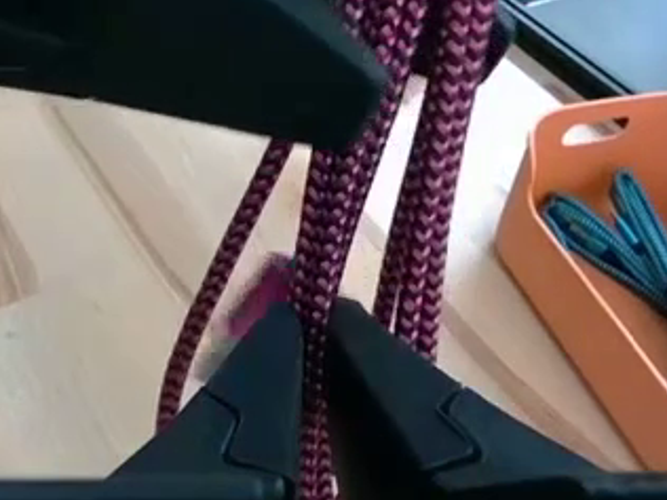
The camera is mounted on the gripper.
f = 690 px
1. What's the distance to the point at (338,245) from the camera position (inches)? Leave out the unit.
4
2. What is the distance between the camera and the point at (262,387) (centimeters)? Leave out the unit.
8
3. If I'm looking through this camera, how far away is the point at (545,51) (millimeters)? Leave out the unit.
536
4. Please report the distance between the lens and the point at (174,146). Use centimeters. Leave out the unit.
39
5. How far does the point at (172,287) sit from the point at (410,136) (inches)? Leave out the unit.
8
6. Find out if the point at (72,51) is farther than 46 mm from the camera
Yes.
